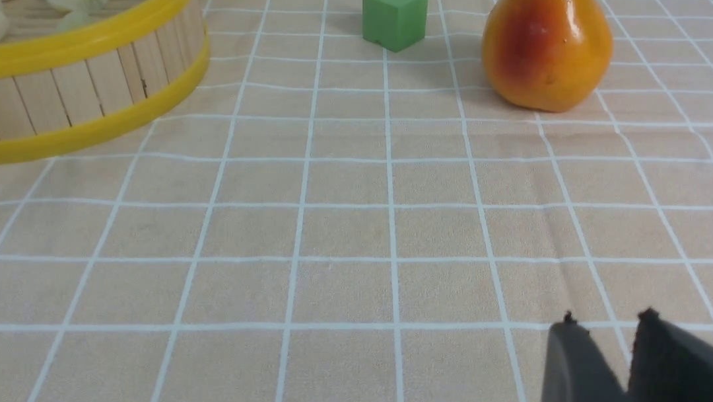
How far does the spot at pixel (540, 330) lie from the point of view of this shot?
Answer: 26.2 centimeters
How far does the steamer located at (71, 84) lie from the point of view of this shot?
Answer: 34.1 centimeters
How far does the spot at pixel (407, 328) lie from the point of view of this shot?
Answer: 26.3 centimeters
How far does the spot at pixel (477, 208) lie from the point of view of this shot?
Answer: 32.3 centimeters
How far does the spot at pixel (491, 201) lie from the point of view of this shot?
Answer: 32.7 centimeters
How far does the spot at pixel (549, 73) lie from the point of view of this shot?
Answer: 36.4 centimeters
